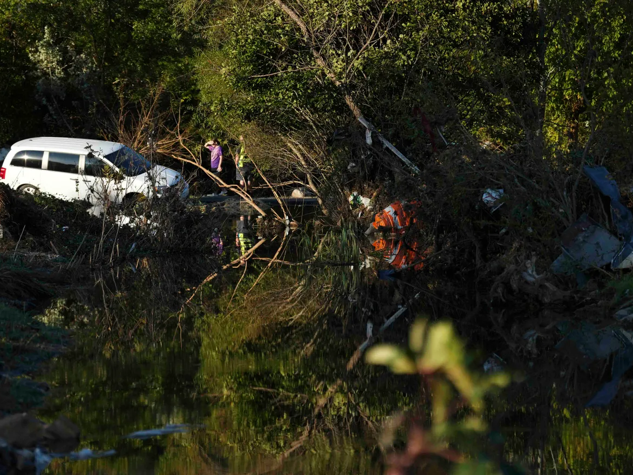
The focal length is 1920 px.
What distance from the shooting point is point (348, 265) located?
105ft

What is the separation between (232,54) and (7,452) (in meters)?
32.0

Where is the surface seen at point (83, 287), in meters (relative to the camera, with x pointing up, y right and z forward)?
(-0.71, -3.26, 26.93)

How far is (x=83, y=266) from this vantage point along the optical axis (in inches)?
1232

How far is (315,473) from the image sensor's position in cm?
1033

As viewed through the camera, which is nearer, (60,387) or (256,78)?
(60,387)

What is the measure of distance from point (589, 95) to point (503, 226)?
81.2 feet

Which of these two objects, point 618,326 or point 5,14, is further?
point 5,14

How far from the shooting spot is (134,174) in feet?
114

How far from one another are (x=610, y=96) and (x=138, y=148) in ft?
46.9

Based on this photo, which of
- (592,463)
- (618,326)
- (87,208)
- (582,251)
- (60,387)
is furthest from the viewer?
(87,208)

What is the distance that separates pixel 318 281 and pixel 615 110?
649 centimetres

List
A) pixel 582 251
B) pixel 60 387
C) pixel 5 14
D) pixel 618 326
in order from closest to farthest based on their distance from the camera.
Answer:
pixel 60 387 < pixel 618 326 < pixel 582 251 < pixel 5 14

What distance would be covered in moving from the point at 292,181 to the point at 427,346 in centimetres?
3606

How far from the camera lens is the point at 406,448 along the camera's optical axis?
1114 cm

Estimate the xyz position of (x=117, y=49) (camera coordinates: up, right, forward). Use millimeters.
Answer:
(7054, -7491, 72301)

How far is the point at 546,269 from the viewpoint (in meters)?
23.6

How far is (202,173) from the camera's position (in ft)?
245

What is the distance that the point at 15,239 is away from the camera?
32024 mm

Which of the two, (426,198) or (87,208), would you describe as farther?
(87,208)

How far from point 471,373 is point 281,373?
12882 mm

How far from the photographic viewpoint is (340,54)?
38.8 meters

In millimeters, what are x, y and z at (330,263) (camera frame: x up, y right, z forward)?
(-440, 236, 32344)
